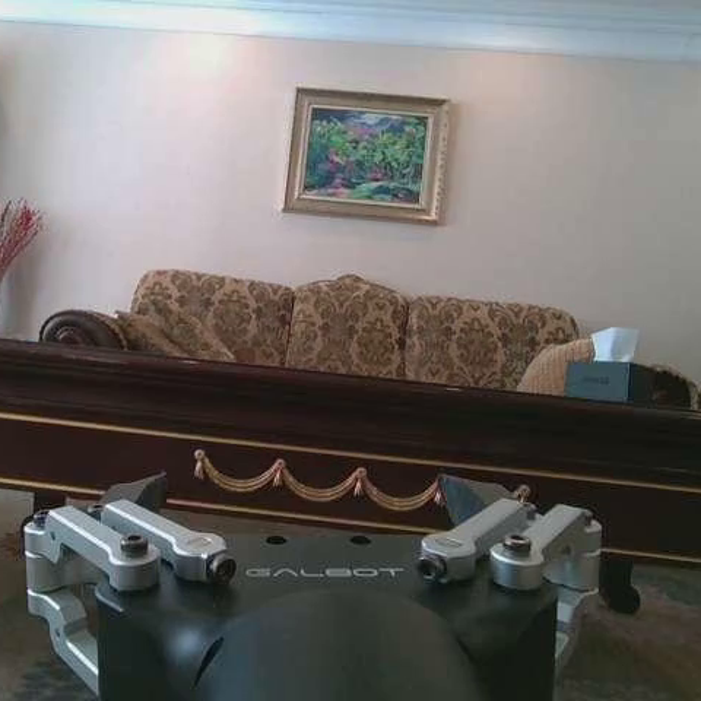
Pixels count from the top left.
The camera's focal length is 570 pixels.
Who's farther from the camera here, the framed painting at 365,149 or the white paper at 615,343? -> framed painting
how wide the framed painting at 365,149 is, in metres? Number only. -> 0.78
